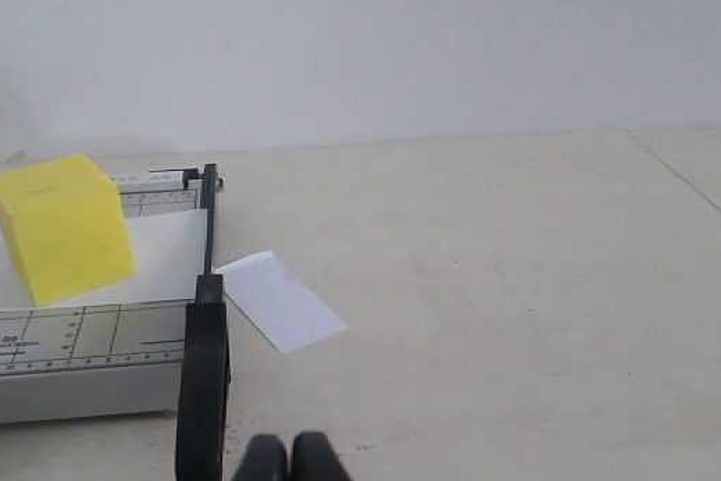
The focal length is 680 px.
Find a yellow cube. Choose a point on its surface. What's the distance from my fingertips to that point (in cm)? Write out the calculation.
Where the fingertips would meet: pixel (289, 480), depth ≈ 12.0 cm
Yellow cube: pixel (61, 216), depth ≈ 38.3 cm
Forward = object depth - fingertip depth = 38.3 - 12.0 = 26.3 cm
Right of the fingertips ≈ -12.8 cm
Down from the fingertips ≈ -7.8 cm
Straight-line distance = √(forward² + right² + down²) = √(26.3² + (-12.8)² + (-7.8)²) = 30.3 cm
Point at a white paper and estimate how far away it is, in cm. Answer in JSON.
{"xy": [274, 299], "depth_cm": 46.5}
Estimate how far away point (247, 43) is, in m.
0.606
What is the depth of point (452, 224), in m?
0.539
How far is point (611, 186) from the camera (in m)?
0.579
